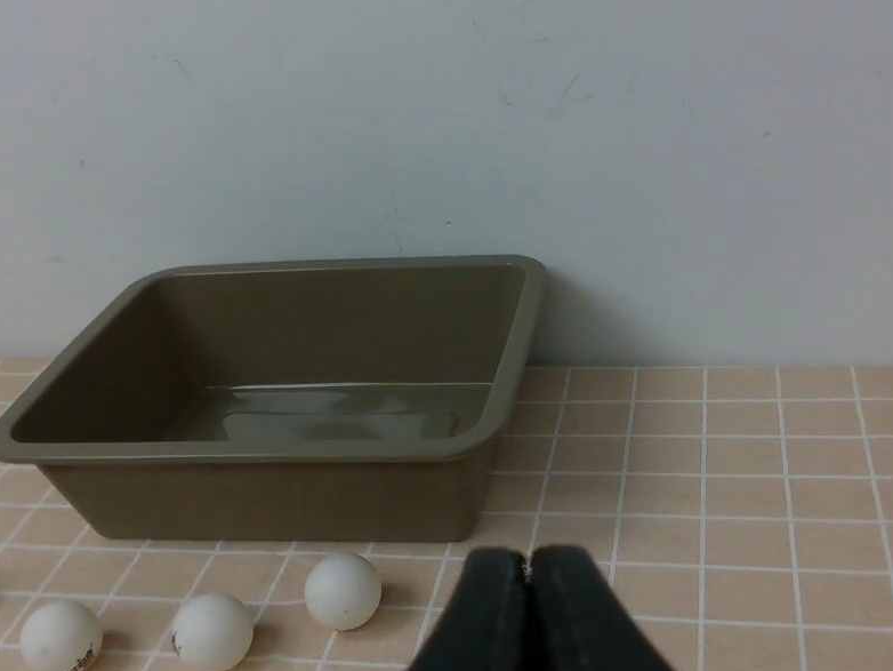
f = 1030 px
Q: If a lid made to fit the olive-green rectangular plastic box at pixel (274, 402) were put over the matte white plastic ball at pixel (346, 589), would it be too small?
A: No
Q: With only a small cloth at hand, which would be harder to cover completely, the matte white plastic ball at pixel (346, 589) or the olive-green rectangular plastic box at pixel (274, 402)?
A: The olive-green rectangular plastic box
